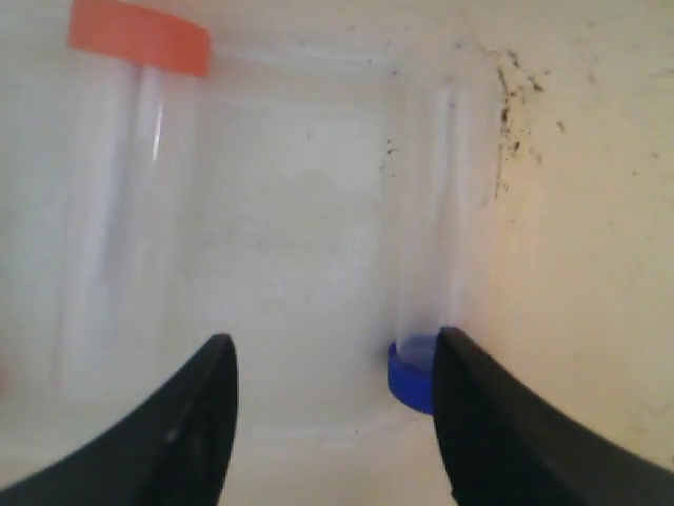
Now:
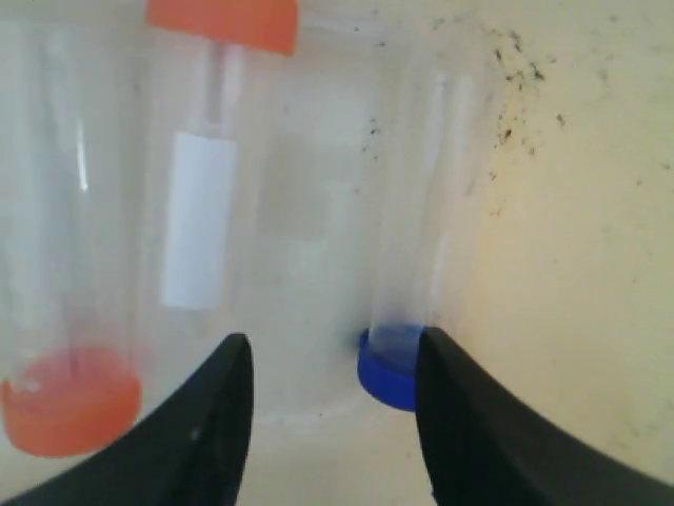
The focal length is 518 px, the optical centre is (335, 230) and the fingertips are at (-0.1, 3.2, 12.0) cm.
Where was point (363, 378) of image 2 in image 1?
[394, 389]
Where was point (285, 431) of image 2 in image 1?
[320, 446]
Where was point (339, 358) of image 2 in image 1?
[370, 371]
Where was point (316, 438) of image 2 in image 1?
[349, 453]
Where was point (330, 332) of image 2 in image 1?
[359, 346]
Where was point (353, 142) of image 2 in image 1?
[371, 165]
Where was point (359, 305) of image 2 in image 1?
[387, 318]
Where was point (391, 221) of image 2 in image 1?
[410, 235]
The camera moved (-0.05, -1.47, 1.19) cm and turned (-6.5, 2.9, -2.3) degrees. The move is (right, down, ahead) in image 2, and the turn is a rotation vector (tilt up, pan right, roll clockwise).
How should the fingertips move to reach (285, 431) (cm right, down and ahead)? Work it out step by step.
Same point in image 1: (320, 446)
Lens distortion: small
With the camera's turn undone = (320, 446) rotated by (6.5, -2.9, 2.3) degrees = (288, 379)
Disparity in y = 379 - 431 = -52 px
Pixels from centre = 379 - 230 = 149 px
Depth = (focal length * move down - pixels from centre * move ahead) / disparity = (518 * (-1.47) - 149 * 1.19) / (-52) = (-761.46 - 177.31) / (-52) = -938.77 / (-52) = 18.1 cm
Right of the camera = (x - centre x) * depth / focal length = (285 - 335) * 18.1 / 518 = -1.7 cm
Down from the camera = (y - centre y) * depth / focal length = (431 - 230) * 18.1 / 518 = 7.0 cm
Offset = (right, down, depth) - fingertips = (-1.7, 7.0, 18.1) - (-0.1, 3.2, 12.0) = (-1.6, 3.8, 6.1) cm
Would the fingertips close on that exact spot? no
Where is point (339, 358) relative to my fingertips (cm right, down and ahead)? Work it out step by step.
Same point in image 1: (370, 371)
Lens distortion: small
With the camera's turn undone = (370, 371) rotated by (6.5, -2.9, 2.3) degrees = (339, 310)
Disparity in y = 310 - 358 = -48 px
Pixels from centre = 310 - 230 = 80 px
Depth = (focal length * move down - pixels from centre * move ahead) / disparity = (518 * (-1.47) - 80 * 1.19) / (-48) = (-761.46 - 95.2) / (-48) = -856.66 / (-48) = 17.8 cm
Right of the camera = (x - centre x) * depth / focal length = (339 - 335) * 17.8 / 518 = 0.1 cm
Down from the camera = (y - centre y) * depth / focal length = (358 - 230) * 17.8 / 518 = 4.4 cm
Offset = (right, down, depth) - fingertips = (0.1, 4.4, 17.8) - (-0.1, 3.2, 12.0) = (0.2, 1.2, 5.8) cm
Would the fingertips close on that exact spot? no
